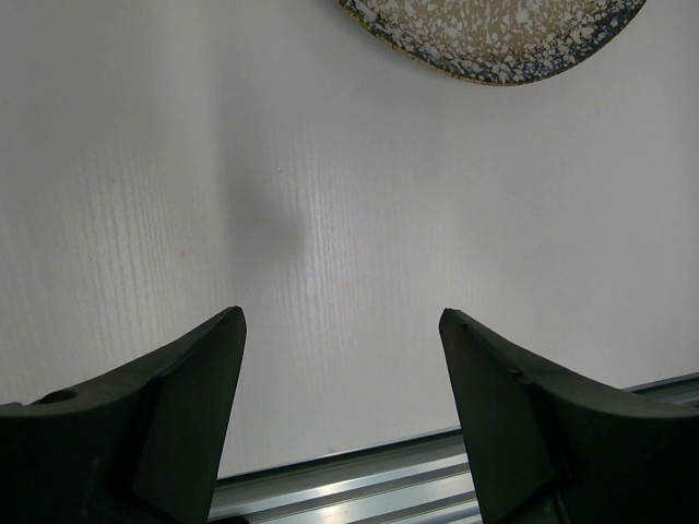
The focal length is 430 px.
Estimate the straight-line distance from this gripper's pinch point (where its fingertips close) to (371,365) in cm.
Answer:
15.3

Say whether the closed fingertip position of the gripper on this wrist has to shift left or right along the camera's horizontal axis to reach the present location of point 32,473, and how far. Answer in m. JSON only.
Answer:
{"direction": "left", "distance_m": 0.039}

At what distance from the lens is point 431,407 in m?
0.316

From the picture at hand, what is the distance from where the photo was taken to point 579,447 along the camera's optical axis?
0.209 ft

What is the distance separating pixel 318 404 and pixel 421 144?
18.4 cm

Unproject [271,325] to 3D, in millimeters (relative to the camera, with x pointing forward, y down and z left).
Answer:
(267, 38, 50)

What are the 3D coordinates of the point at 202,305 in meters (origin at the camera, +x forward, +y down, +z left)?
(0.252, 0.023, 0.088)

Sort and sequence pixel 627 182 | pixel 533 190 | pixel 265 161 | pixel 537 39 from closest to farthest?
pixel 265 161, pixel 537 39, pixel 533 190, pixel 627 182

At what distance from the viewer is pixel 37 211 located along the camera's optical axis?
21.8cm

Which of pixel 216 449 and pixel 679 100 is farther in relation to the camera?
pixel 679 100

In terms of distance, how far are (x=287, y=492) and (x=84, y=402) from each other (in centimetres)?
26.1

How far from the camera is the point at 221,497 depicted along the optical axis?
0.921ft

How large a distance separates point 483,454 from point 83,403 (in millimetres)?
91

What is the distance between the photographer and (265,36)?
23.0cm

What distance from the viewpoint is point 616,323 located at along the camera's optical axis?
0.351 m

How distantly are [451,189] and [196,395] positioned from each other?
0.732 feet

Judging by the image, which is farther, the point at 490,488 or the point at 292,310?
the point at 292,310

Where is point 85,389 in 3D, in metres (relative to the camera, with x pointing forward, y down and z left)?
(0.080, 0.023, 0.050)

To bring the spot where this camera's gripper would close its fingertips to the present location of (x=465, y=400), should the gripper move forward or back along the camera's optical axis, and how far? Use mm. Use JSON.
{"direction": "back", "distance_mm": 24}

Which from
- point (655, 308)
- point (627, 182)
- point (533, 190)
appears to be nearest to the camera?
point (533, 190)

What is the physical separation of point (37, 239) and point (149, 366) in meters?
0.178

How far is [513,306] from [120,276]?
264 millimetres

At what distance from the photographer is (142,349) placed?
0.813 ft

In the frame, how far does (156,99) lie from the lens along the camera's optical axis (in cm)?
22.2

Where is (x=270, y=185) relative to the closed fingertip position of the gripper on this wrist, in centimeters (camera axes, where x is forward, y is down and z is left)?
(9.9, -6.6, 4.5)

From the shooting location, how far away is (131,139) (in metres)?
0.223
